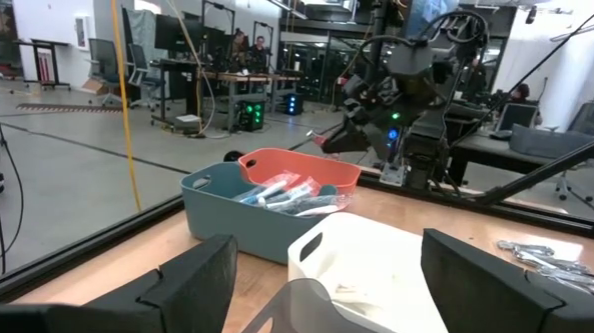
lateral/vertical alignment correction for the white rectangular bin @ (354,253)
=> right: 0.055 m, down: 0.155 m
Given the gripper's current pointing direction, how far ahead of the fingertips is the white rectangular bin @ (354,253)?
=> 0.239 m
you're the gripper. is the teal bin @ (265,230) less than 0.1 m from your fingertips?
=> no
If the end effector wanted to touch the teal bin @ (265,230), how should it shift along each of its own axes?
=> left: 0.050 m, down: 0.132 m, forward: 0.253 m
